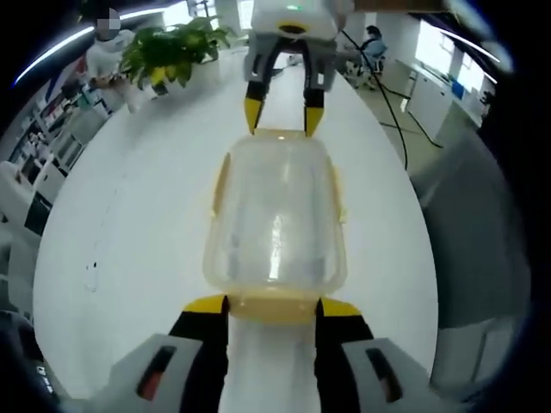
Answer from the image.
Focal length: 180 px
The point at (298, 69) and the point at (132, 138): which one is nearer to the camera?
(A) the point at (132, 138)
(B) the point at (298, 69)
A
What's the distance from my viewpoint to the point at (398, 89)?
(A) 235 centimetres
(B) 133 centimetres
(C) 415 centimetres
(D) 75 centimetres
A
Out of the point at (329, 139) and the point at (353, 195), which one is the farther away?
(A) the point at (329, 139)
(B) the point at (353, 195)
A
